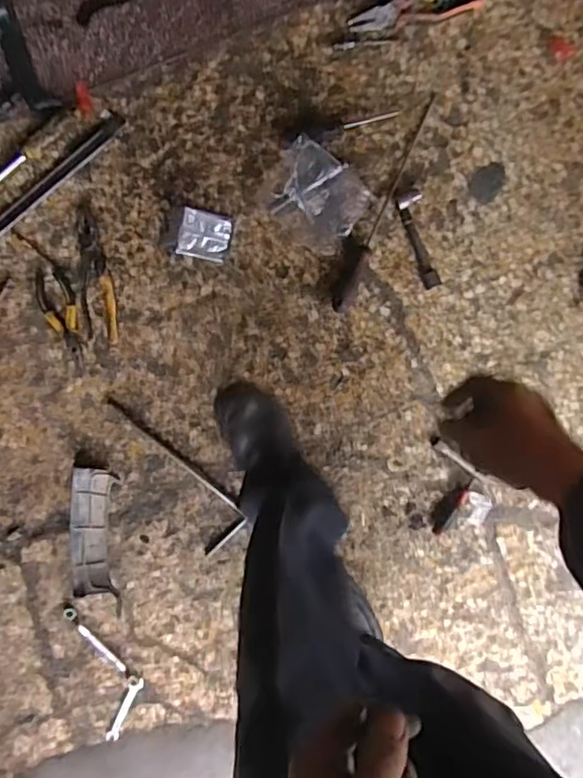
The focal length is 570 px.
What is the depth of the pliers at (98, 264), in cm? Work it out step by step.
Edges: (89, 203), (110, 345)
Actual size parallel to the image plane ≈ 21.6 cm
Size in pixels = √((110 − 89)² + (345 − 203)²) = 144 px
Depth = focal length × actual size ÷ size in pixels = 570 × 21.6 ÷ 144 = 85.5 cm
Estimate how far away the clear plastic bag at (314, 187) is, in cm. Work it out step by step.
Edges: (284, 153), (365, 213)
Actual size parallel to the image plane ≈ 15.2 cm
Size in pixels = √((365 − 284)² + (213 − 153)²) = 101 px
Depth = focal length × actual size ÷ size in pixels = 570 × 15.2 ÷ 101 = 85.8 cm
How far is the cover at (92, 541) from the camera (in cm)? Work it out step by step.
Edges: (74, 467), (119, 615)
Actual size parallel to the image plane ≈ 24.3 cm
Size in pixels = √((119 − 74)² + (615 − 467)²) = 155 px
Depth = focal length × actual size ÷ size in pixels = 570 × 24.3 ÷ 155 = 89.4 cm
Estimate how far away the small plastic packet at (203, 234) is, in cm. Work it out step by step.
Edges: (178, 229), (231, 241)
Actual size parallel to the image plane ≈ 8.2 cm
Size in pixels = √((231 − 178)² + (241 − 229)²) = 54 px
Depth = focal length × actual size ÷ size in pixels = 570 × 8.2 ÷ 54 = 86.6 cm
